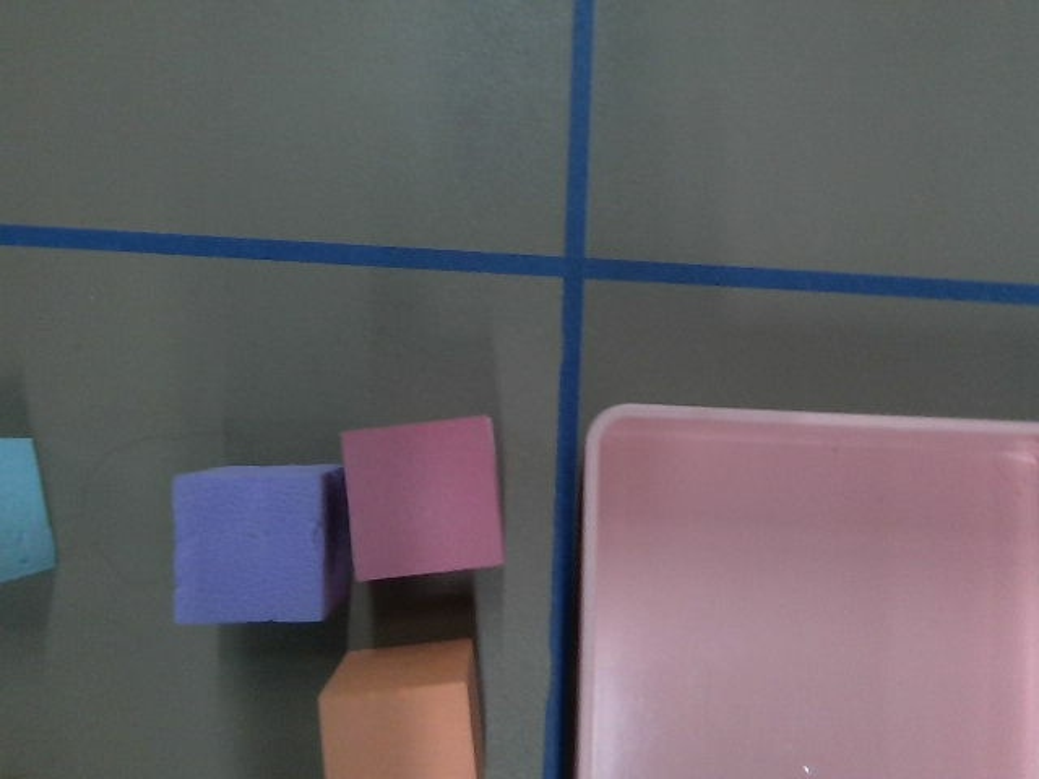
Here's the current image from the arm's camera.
(1) What would you say the width of the magenta cube at (419, 479) is? Use cm. Reply in plain English.
Solution: Somewhere near 5.6cm.
(2) What's the camera's distance to the purple cube at (262, 555)? Use cm. Reply in plain English.
Solution: Depth: 27.6cm.
